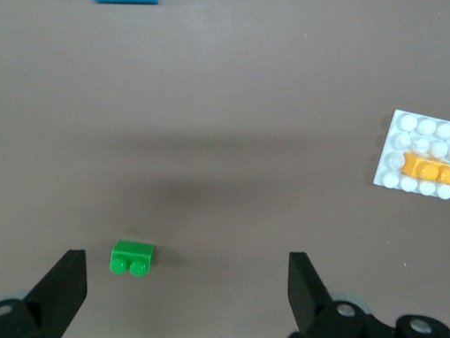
Which edge of the image, left or right, should be trimmed inward to remove the yellow block seen at <418, 167> while keeping the green brick seen at <130, 256>? Answer: right
Does hugging the left side of the frame give more or less clearance from the yellow block seen at <418, 167> than hugging the right side? Answer: more
If the green brick seen at <130, 256> slid sideways at a constant speed, which way, left or right, would get it out of the photo sooner? Answer: left
